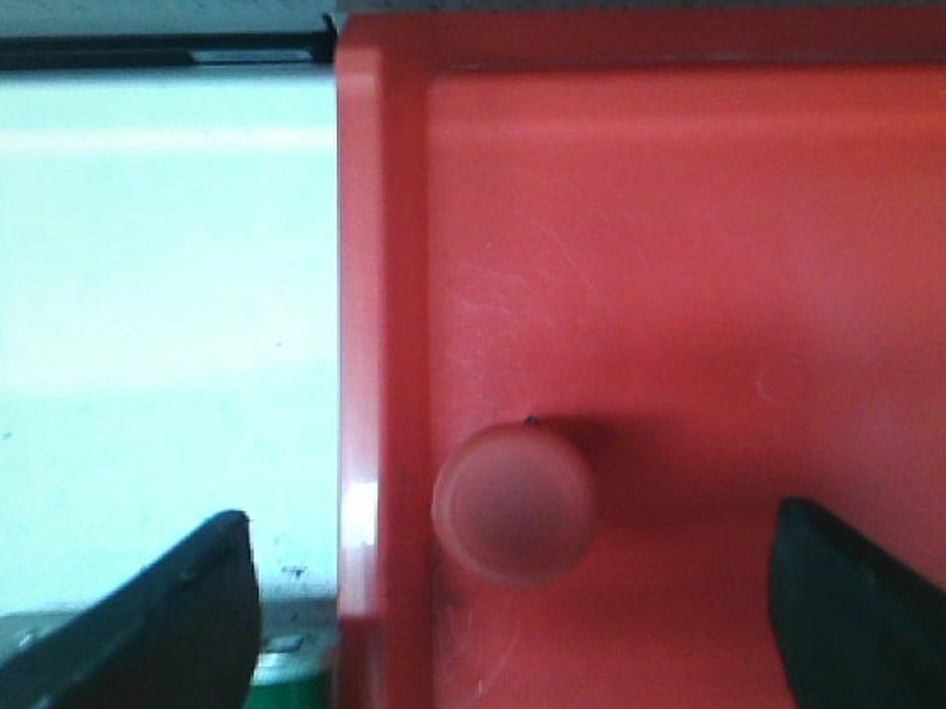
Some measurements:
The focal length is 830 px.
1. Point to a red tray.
(737, 210)
